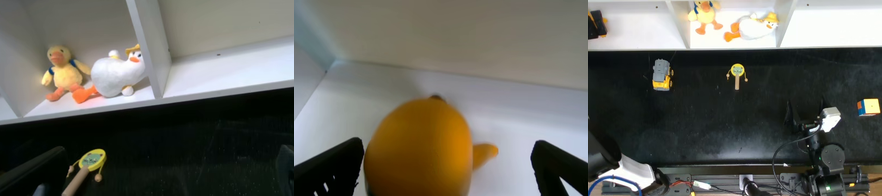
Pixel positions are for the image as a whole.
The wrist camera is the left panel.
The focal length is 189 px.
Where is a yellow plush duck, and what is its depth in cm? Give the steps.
Position in the image: (61, 69)
Opposite edges: (45, 71), (82, 78)
Span in the image = √((82 - 45)² + (78 - 71)²) = 38 px
Real span ≈ 8.9 cm
Distance = focal length × real span / span in the image = 189 × 8.9 / 38 = 44.3 cm
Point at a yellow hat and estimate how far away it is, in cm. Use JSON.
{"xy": [132, 49], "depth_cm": 35.3}
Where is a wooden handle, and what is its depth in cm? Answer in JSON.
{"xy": [76, 180], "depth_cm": 30.2}
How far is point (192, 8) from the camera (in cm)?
42.1
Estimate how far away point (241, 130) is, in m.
0.328
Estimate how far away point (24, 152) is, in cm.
44.7
